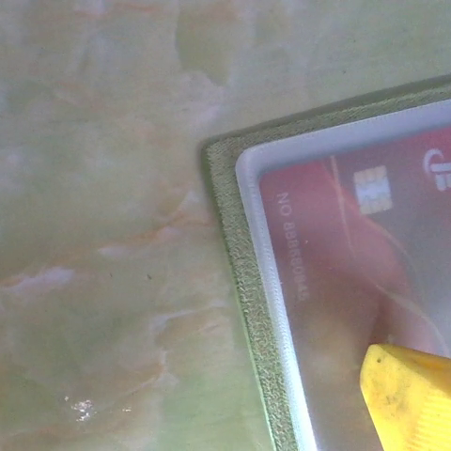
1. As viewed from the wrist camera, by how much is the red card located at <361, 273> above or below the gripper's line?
Up by 0.5 inches.
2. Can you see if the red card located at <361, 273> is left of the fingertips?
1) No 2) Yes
1
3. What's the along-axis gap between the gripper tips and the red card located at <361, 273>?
0.5 inches.
